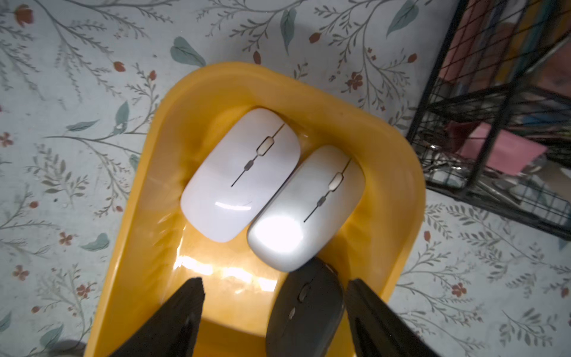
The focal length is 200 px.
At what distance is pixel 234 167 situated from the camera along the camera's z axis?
0.476ft

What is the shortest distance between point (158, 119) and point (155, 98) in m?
0.093

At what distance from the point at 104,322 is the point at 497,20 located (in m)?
0.332

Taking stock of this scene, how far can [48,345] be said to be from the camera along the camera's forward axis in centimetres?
19.8

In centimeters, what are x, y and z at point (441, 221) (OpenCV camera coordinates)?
(14.8, 3.8, 19.9)

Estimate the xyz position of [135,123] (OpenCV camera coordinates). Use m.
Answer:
(-0.135, -0.046, 0.173)

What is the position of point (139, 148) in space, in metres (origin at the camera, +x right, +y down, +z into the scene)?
(-0.134, -0.026, 0.177)

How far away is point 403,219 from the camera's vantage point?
13.0 centimetres

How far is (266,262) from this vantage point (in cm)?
16.8

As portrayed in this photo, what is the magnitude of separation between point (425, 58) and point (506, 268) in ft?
0.683

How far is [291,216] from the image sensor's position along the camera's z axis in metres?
0.154

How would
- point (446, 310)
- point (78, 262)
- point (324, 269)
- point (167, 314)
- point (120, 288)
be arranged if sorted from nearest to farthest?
point (167, 314)
point (120, 288)
point (324, 269)
point (78, 262)
point (446, 310)

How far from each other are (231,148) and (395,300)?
8.32 inches

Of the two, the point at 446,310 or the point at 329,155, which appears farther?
the point at 446,310

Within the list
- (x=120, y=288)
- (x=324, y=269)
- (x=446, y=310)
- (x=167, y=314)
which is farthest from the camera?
(x=446, y=310)

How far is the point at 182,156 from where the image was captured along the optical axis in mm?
137

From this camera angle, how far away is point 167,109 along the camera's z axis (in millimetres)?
100

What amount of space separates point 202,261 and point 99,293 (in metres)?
0.116

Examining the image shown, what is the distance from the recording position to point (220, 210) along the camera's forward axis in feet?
0.500

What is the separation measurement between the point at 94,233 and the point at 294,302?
19.8 cm

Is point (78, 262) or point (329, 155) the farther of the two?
point (78, 262)

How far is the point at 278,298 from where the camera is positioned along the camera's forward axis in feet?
0.625

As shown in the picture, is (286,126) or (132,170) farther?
(132,170)
